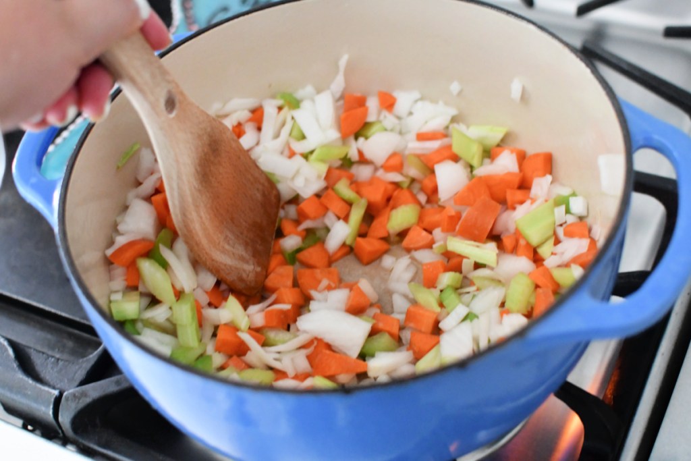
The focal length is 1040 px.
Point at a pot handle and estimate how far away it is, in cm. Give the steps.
Location: (33, 174)
Edges: (30, 132), (53, 228)
Span in pixels = sqrt((53 - 30)^2 + (228 - 132)^2) = 99 px
Actual span: about 4.5 cm
Depth = focal length * actual span / span in pixels = 1040 * 4.5 / 99 = 47.3 cm
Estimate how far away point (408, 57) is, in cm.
55.4
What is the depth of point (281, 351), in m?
0.486
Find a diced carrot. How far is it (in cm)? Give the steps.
Location: (337, 364)
Edges: (314, 364), (366, 366)
Span in pixels = sqrt((366 - 314)^2 + (366 - 364)^2) = 52 px
Actual span: about 2.4 cm
Depth = focal length * actual span / span in pixels = 1040 * 2.4 / 52 = 48.0 cm
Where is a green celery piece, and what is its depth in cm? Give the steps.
Location: (156, 280)
Edges: (140, 258), (173, 304)
Span in pixels = sqrt((173 - 140)^2 + (304 - 258)^2) = 57 px
Actual span: about 2.7 cm
Depth = focal length * actual span / span in pixels = 1040 * 2.7 / 57 = 49.3 cm
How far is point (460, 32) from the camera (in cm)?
52.5
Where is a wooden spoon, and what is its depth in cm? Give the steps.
Location: (201, 172)
Edges: (124, 39), (263, 282)
Span in pixels = sqrt((263 - 124)^2 + (282 - 39)^2) = 280 px
Actual span: about 13.3 cm
Depth = focal length * actual span / span in pixels = 1040 * 13.3 / 280 = 49.4 cm
